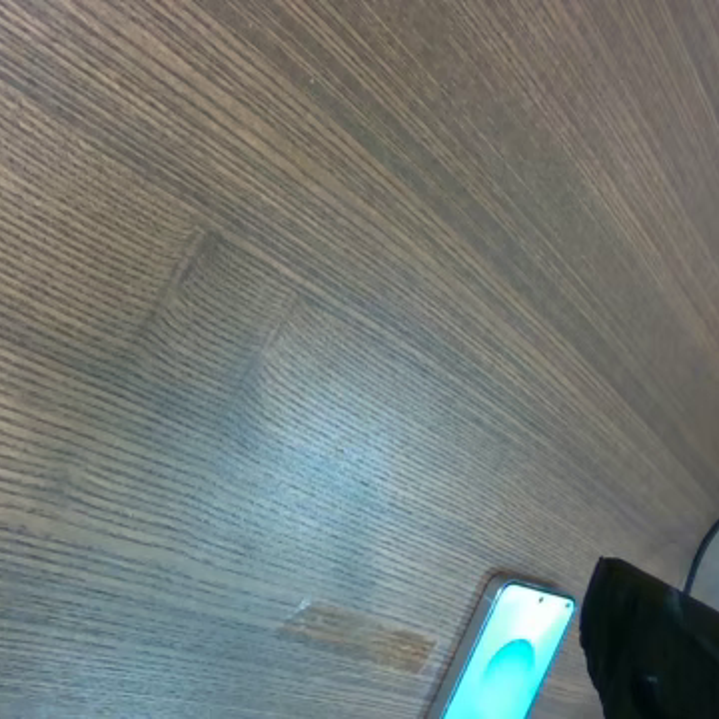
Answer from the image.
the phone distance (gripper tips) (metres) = 0.25
